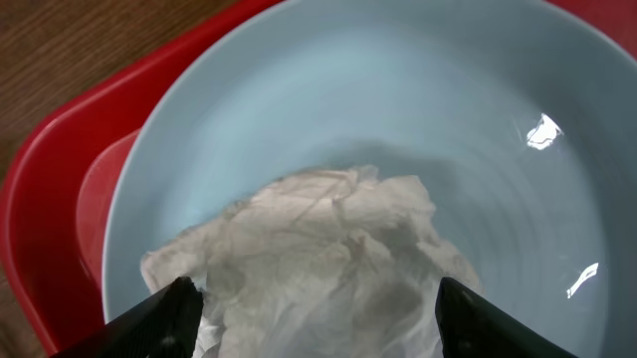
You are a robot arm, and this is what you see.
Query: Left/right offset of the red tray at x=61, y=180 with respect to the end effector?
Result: 9 centimetres left
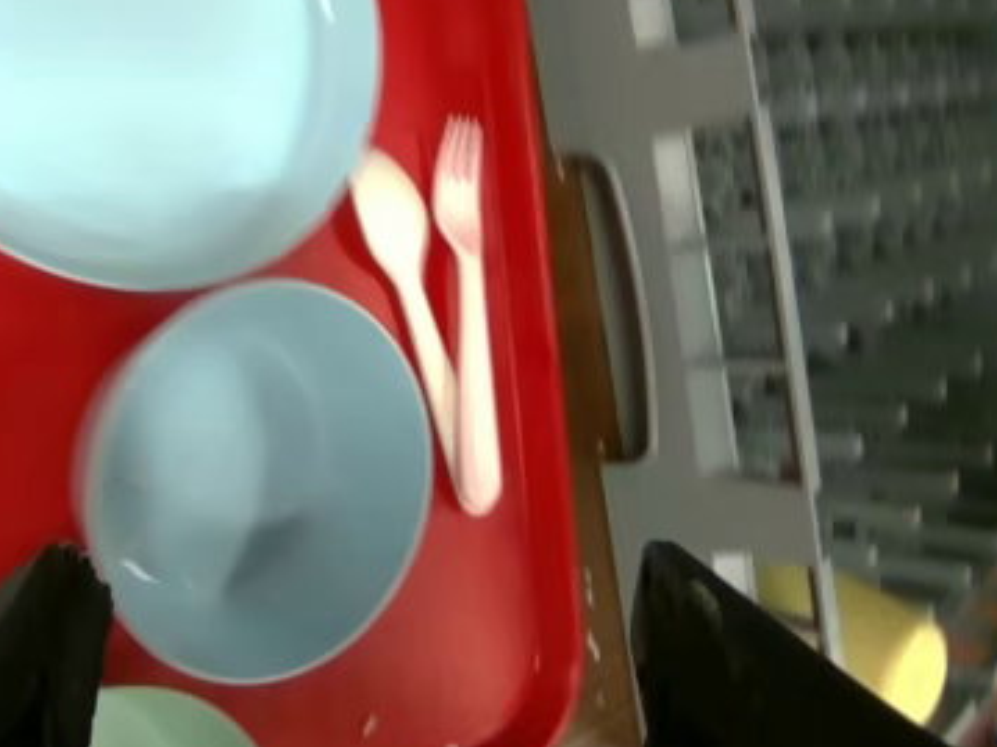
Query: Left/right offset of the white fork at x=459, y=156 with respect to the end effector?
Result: 4 centimetres right
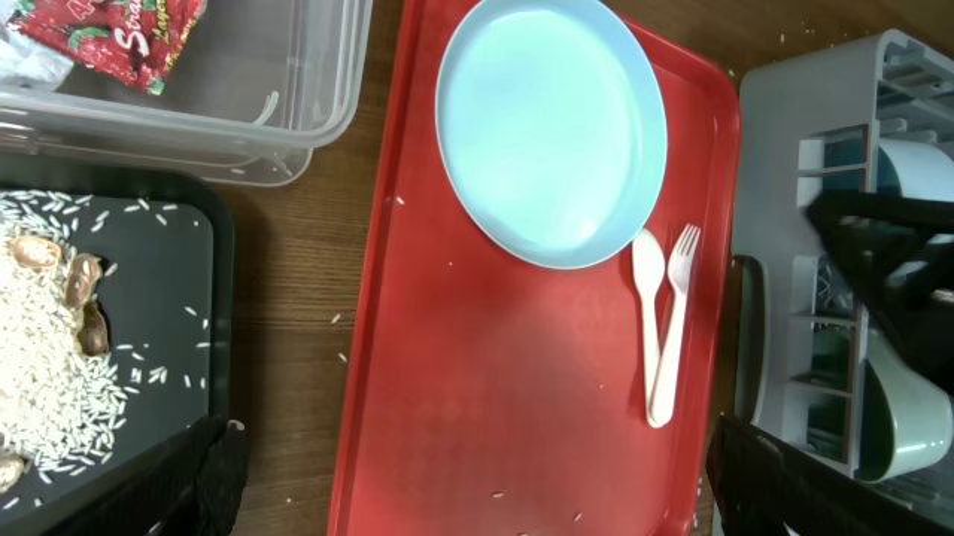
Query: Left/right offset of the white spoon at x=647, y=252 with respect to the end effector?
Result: 13 centimetres right
